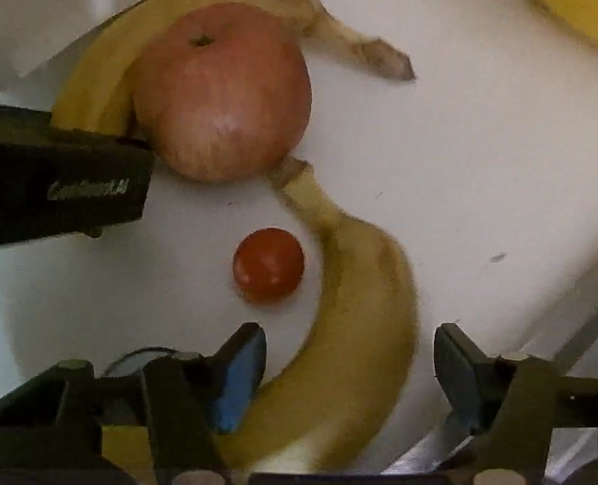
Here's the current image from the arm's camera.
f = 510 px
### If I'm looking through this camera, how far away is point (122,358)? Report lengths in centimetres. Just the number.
17.2

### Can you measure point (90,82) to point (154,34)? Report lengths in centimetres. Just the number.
3.2

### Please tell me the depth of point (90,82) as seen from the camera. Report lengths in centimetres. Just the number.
18.7

